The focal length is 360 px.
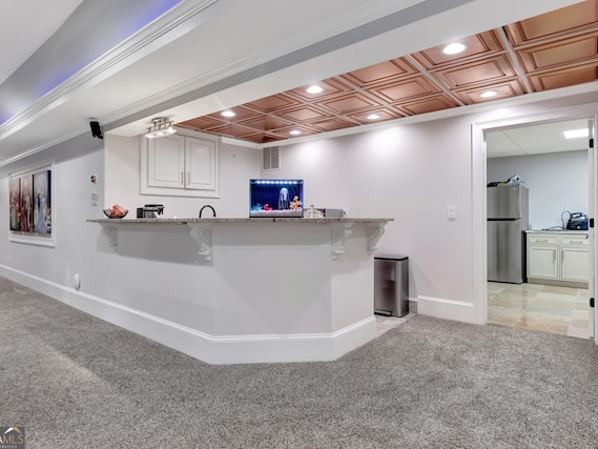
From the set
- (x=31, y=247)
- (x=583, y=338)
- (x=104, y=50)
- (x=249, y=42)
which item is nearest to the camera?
(x=249, y=42)

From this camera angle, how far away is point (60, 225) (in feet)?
15.2

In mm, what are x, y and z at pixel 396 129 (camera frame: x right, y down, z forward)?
(1151, -1114, 4243)

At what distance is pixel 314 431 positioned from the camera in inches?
69.8

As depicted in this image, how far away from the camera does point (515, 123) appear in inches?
137

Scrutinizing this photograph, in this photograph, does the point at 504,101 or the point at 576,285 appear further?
the point at 576,285

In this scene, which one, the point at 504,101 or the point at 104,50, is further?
the point at 504,101

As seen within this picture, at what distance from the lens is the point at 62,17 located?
303cm

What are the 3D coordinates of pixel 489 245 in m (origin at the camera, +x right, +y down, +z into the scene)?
(3.37, 0.37, 6.41)

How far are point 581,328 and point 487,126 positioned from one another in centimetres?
221

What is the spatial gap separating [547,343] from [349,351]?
176 centimetres

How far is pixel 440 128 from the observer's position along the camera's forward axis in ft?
12.9

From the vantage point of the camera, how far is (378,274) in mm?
4106

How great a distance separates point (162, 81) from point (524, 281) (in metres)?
6.46

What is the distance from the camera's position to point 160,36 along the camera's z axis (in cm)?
224

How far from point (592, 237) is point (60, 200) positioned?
585 centimetres

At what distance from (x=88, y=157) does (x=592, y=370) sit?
16.5 ft

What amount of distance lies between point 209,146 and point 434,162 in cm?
289

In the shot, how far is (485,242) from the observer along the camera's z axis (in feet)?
12.1

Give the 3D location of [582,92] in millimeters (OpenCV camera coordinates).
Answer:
(2441, -1139, 3119)

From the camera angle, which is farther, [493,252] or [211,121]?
[493,252]

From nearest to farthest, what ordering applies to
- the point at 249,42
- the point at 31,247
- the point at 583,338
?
the point at 249,42 → the point at 583,338 → the point at 31,247

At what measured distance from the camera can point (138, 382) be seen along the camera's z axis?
2.31 m
